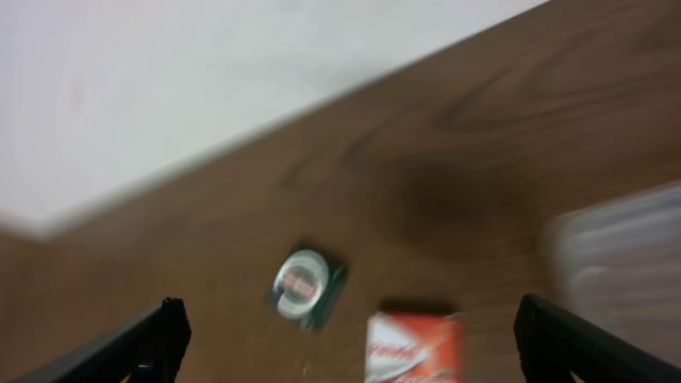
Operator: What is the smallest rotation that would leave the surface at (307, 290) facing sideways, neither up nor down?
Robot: 88 degrees
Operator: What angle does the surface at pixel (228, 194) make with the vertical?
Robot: 90 degrees
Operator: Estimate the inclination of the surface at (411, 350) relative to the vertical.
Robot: 89 degrees
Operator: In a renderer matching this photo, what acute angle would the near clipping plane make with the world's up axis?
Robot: 54 degrees
